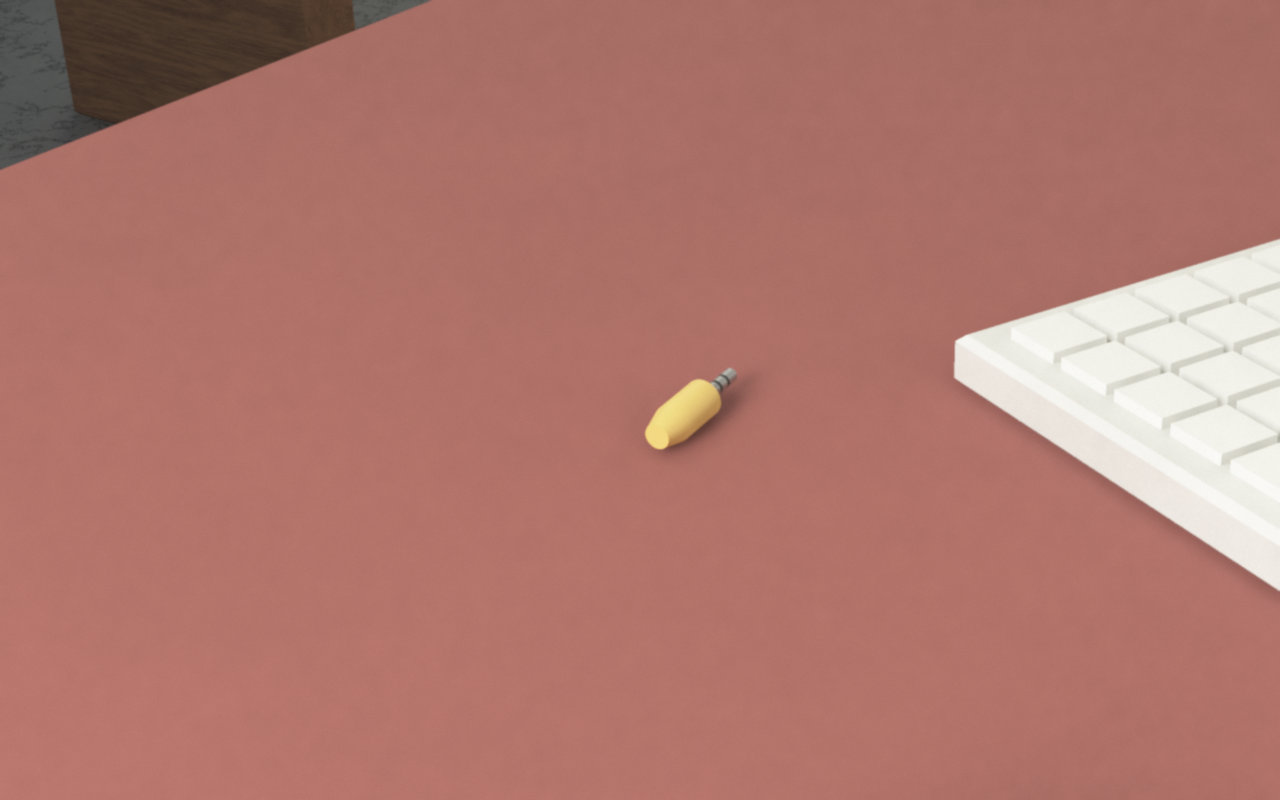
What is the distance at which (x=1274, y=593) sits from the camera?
0.441 meters

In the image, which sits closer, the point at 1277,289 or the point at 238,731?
the point at 238,731

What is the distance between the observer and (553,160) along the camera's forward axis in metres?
0.669

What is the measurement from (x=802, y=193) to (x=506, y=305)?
0.109 m

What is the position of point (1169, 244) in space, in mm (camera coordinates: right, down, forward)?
(147, -43, 594)

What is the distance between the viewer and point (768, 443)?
1.658 feet

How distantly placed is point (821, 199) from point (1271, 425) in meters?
0.194

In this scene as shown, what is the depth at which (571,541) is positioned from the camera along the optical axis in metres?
0.471

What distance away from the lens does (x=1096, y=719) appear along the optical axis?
40.6cm

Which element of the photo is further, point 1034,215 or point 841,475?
point 1034,215

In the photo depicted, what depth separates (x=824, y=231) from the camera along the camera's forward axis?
612 millimetres

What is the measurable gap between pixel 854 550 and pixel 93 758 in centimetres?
16.4

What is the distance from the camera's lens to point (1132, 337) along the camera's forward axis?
1.666 feet

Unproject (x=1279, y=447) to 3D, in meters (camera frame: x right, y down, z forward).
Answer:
(0.137, 0.010, 0.459)

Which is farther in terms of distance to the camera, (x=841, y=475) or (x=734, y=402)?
(x=734, y=402)

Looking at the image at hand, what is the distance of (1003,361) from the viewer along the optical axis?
0.508 m

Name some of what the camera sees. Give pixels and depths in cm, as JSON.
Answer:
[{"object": "plug", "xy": [687, 410], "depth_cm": 50.4}]
